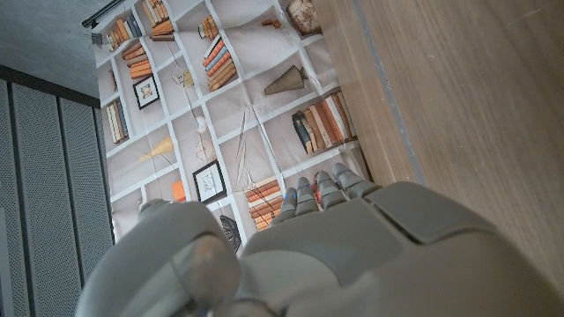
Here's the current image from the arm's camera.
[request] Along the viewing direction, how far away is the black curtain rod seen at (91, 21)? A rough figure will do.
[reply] 34 inches
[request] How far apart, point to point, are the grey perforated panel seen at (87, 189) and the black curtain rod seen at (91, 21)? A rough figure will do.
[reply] 35 inches
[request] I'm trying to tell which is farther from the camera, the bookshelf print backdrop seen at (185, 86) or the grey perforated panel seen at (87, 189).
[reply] the grey perforated panel
